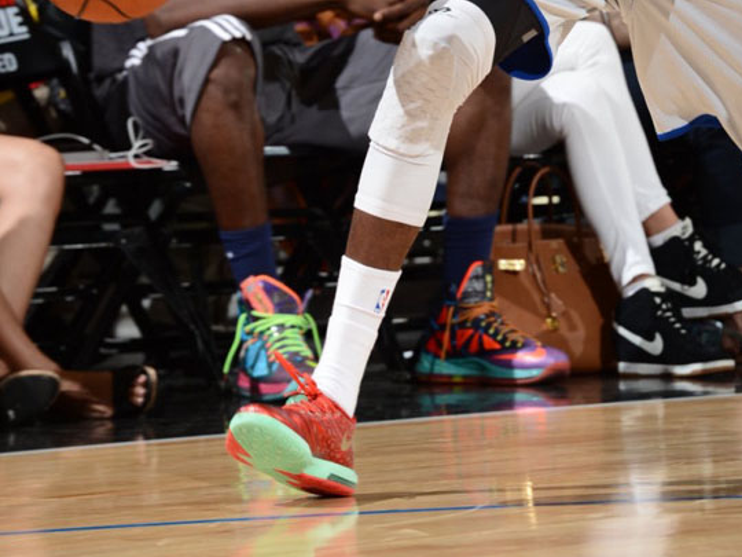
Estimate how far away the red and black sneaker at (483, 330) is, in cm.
899.2
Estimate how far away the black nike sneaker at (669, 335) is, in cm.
909.4
